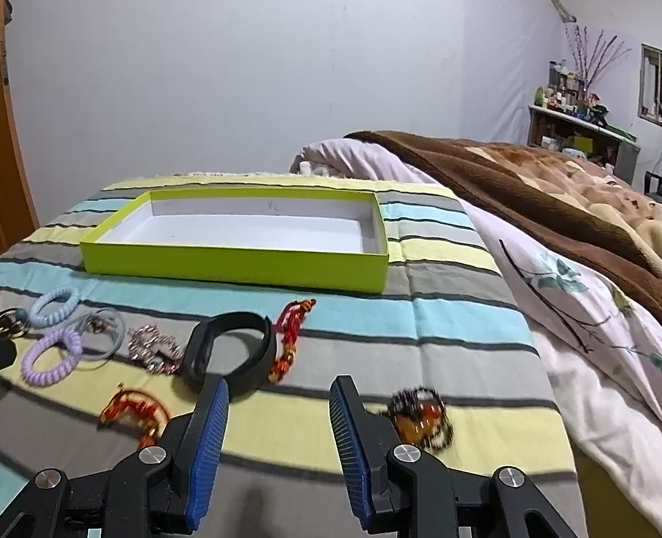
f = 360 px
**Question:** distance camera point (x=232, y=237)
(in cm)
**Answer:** 35.8

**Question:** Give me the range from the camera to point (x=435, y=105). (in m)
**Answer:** 1.688

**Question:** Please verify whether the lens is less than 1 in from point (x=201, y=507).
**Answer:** No.

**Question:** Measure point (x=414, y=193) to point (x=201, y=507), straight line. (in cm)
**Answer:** 48.9

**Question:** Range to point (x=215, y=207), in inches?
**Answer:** 16.2

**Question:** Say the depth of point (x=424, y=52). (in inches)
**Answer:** 59.5

